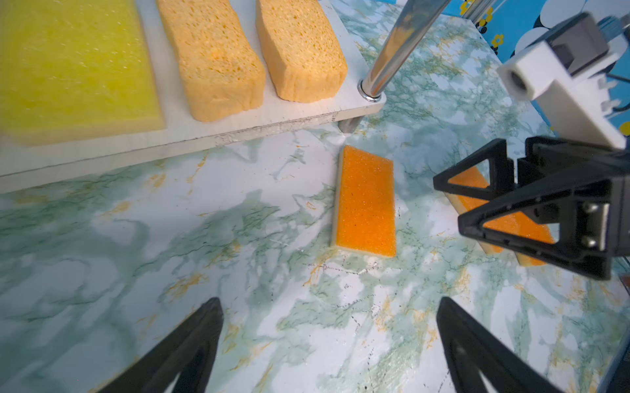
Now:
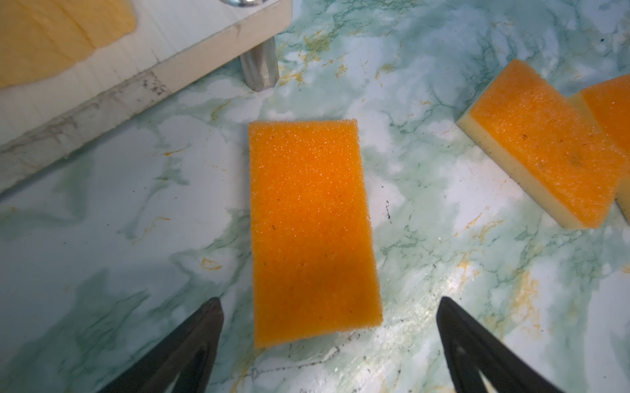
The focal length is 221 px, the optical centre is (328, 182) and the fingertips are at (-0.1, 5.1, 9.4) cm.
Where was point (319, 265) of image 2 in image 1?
[369, 219]
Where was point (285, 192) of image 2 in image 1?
[358, 180]
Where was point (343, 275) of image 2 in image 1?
[379, 228]
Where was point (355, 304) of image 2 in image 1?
[384, 242]
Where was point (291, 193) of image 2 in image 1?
[360, 182]
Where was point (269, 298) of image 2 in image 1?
[345, 225]
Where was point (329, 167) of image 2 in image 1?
[379, 177]
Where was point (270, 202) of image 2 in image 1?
[350, 182]
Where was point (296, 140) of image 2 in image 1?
[365, 160]
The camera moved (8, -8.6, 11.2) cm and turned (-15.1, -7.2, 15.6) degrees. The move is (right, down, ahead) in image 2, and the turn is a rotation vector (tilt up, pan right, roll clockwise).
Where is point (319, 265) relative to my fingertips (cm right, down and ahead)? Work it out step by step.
Same point in image 1: (369, 219)
Lens distortion: small
Without the rotation = (369, 219) rotated by (15.1, 7.2, -15.6) degrees = (399, 145)
Parallax in y = 145 - 265 = -120 px
Pixels from centre = 145 - 182 = -37 px
Depth = (focal length · move down - pixels from centre · move ahead) / parallax = (221 · (-8.6) - (-37) · 11.2) / (-120) = (-1900.6 - (-414.4)) / (-120) = -1486.2 / (-120) = 12.4 cm
Right of the camera ≈ -0.6 cm
Down from the camera ≈ 4.4 cm
Offset = (right, down, depth) - fingertips = (-0.6, 4.4, 12.4) - (-0.1, 5.1, 9.4) = (-0.5, -0.7, 3.0) cm
Is that point where the fingertips would close? no
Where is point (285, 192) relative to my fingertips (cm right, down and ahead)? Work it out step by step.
Same point in image 1: (358, 180)
Lens distortion: small
Without the rotation = (358, 180) rotated by (15.1, 7.2, -15.6) degrees = (379, 107)
Parallax in x = 379 - 285 = 94 px
Pixels from centre = 379 - 328 = 51 px
Depth = (focal length · move right - pixels from centre · move ahead) / parallax = (221 · 8 - 51 · 11.2) / 94 = (1768 - 571.2) / 94 = 1196.8 / 94 = 12.7 cm
Right of the camera = (x - centre x) · depth / focal length = (285 - 328) · 12.7 / 221 = -2.5 cm
Down from the camera = (y - centre y) · depth / focal length = (192 - 182) · 12.7 / 221 = 0.6 cm
Offset = (right, down, depth) - fingertips = (-2.5, 0.6, 12.7) - (-0.1, 5.1, 9.4) = (-2.4, -4.5, 3.3) cm
Is that point where the fingertips would close? no
